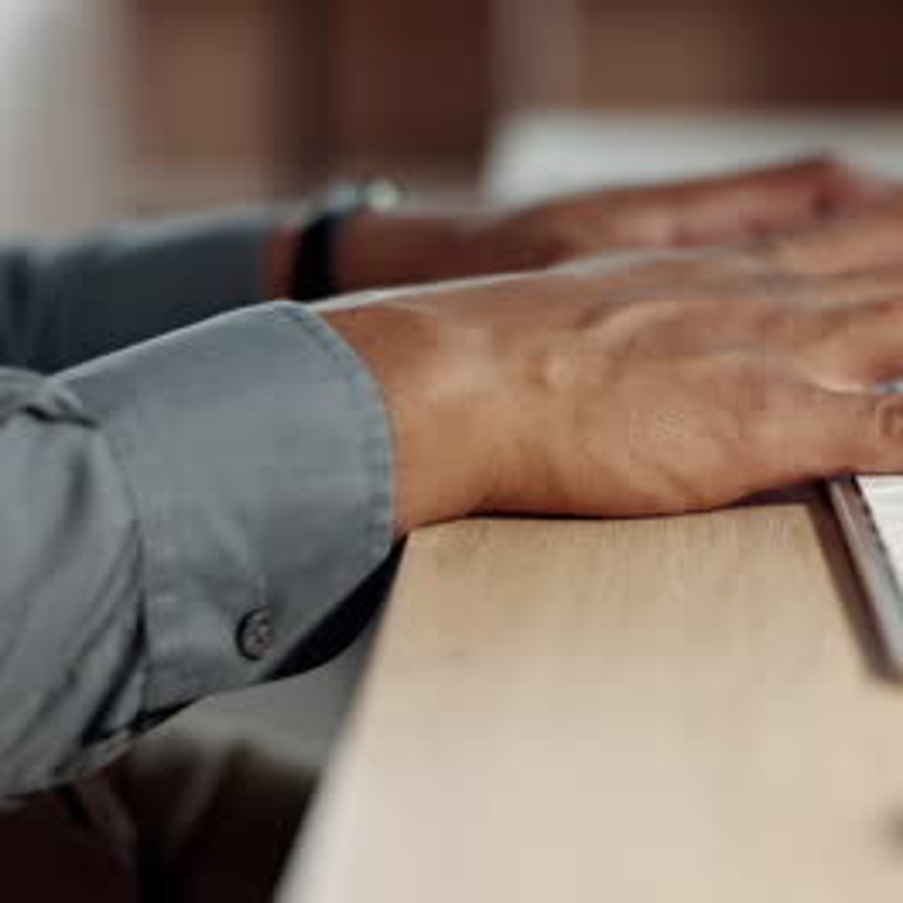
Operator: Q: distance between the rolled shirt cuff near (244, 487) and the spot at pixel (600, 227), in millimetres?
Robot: 338 millimeters
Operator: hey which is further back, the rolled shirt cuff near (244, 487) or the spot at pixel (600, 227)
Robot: the spot at pixel (600, 227)
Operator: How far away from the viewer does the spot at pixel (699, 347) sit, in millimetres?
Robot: 858 millimeters
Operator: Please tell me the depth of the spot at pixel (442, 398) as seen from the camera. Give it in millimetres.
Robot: 810 millimeters
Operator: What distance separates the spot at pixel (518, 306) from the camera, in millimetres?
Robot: 860 millimeters
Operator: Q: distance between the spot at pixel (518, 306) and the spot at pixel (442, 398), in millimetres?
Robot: 59 millimeters
